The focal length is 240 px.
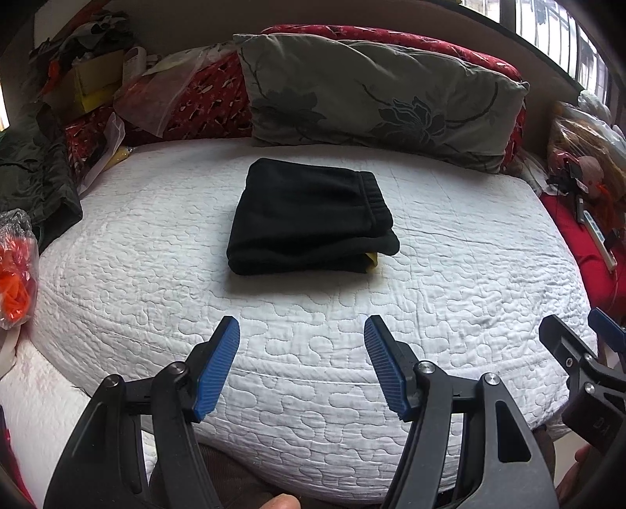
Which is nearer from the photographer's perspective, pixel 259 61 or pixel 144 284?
pixel 144 284

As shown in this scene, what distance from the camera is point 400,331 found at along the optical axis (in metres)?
0.220

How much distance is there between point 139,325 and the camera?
0.216 m

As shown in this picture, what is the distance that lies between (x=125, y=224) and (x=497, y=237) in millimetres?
615

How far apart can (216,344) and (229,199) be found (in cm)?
29.6

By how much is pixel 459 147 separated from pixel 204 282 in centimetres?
56.7

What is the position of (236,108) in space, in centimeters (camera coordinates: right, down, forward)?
(-17.2, -38.8, 52.1)

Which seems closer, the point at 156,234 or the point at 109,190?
the point at 156,234

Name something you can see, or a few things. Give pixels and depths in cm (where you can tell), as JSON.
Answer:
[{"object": "white quilted bed", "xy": [450, 274], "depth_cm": 25.8}, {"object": "grey flowered pillow", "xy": [372, 98], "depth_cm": 38.5}, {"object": "black pants", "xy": [309, 219], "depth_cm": 24.3}, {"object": "dark garment", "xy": [35, 184]}]

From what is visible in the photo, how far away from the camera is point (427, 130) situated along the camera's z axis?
16.16 inches

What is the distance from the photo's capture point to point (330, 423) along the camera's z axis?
177mm

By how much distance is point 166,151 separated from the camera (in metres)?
0.517

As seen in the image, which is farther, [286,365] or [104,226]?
[104,226]

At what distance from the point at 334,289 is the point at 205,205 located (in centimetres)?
23.1

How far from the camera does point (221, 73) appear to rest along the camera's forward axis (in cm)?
46.2

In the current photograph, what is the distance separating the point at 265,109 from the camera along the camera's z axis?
44.8cm

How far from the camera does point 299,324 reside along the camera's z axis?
0.738ft

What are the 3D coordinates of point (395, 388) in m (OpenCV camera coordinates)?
(0.032, 0.046, 0.071)
